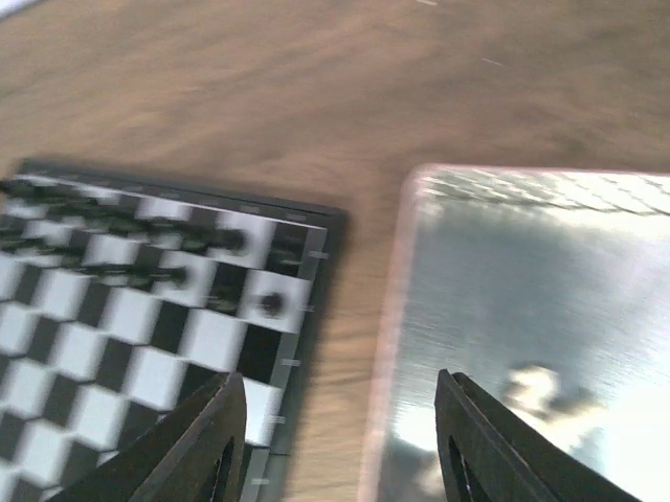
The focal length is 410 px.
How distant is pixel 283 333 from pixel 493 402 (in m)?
0.170

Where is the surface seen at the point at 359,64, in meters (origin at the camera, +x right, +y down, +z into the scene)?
(0.018, -0.130, 0.282)

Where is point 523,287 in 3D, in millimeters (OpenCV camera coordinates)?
(104, 20, 221)

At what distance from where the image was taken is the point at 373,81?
0.906ft

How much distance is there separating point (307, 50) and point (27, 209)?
0.799 ft

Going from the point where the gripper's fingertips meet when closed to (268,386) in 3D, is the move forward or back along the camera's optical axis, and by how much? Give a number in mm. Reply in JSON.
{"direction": "forward", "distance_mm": 135}

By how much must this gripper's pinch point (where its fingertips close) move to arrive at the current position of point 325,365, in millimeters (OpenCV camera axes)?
(-6, 33, 145)

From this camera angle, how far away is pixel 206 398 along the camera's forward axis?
79mm

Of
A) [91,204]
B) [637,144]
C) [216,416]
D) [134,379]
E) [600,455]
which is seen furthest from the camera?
[91,204]

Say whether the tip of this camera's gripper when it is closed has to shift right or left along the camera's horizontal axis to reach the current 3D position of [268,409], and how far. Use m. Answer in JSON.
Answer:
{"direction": "left", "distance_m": 0.038}

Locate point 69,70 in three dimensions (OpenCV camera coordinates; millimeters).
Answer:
(-234, -160, 359)

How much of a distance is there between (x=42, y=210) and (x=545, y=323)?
35.0 centimetres

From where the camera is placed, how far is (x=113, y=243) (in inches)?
11.03

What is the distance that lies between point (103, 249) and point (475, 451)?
0.924ft

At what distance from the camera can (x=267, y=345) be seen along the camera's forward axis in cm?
23.5

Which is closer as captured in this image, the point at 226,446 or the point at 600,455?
the point at 226,446

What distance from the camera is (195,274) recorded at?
0.845 feet

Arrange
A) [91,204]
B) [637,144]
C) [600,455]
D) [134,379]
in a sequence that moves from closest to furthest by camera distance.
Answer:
[600,455] → [637,144] → [134,379] → [91,204]

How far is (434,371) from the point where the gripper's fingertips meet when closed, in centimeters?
14.2

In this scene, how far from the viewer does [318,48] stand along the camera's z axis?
0.965ft

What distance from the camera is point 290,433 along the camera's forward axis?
0.222 metres

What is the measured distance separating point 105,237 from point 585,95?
1.054 ft

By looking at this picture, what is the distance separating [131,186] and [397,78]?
0.199 meters

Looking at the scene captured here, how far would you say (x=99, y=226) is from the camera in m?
0.287

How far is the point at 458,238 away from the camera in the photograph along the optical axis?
23.7 centimetres

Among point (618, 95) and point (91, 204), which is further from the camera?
point (91, 204)

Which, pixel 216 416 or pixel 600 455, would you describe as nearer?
pixel 216 416
